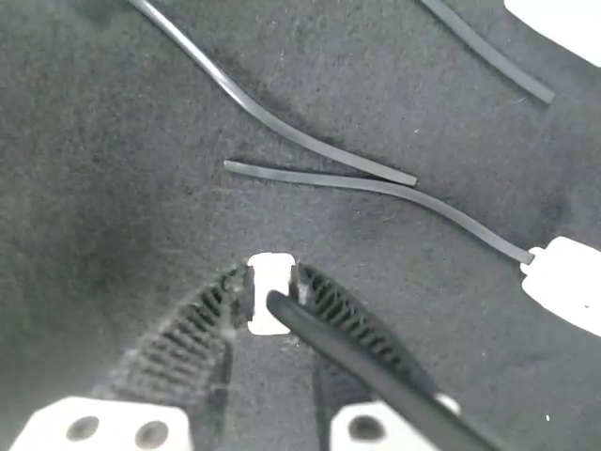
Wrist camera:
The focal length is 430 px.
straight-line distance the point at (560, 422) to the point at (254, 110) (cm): 20
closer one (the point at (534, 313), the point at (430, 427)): point at (430, 427)
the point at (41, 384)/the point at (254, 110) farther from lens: point at (41, 384)
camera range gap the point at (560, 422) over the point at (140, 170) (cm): 3
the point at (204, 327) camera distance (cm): 10
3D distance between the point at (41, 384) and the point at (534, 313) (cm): 23
